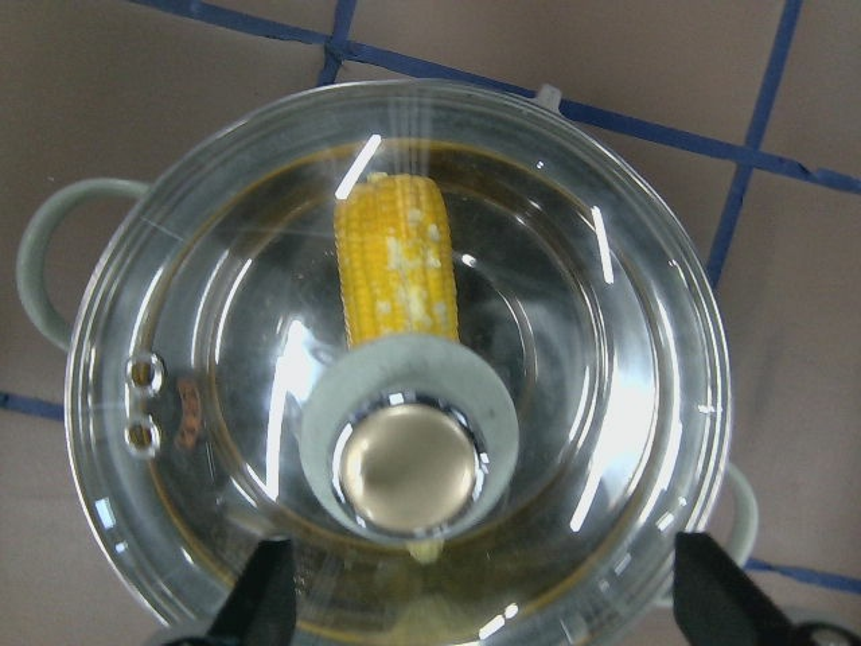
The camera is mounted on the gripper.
how far forward must the claw go to be level with the lid located at (210, 337)
Use a full sentence.
Answer: Moving straight along its axis, the tool tip reaches the level of the lid located at (210, 337) after 12.8 cm.
By how much, and which way, is the lid located at (210, 337) off to the side of the gripper? Use a full sentence.
Answer: The lateral move that lines the hand up with the lid located at (210, 337) is 11.3 cm to the left.
